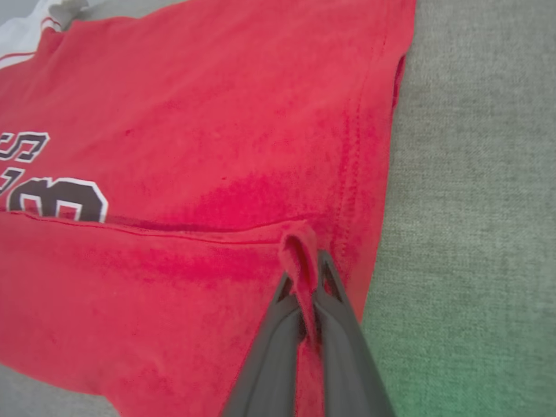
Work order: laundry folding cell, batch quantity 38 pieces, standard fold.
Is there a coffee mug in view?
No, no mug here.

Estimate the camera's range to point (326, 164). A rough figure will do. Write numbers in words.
Eleven centimetres.

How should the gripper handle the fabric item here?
Pinch a raised fold firmly and lift slowly so the cloth doesn't slip or snag.

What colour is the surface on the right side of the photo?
It's a grey-green colour.

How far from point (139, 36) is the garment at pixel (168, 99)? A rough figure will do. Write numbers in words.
Six centimetres.

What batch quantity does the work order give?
The batch quantity is 38 pieces.

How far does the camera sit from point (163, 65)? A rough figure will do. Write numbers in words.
Seventeen centimetres.

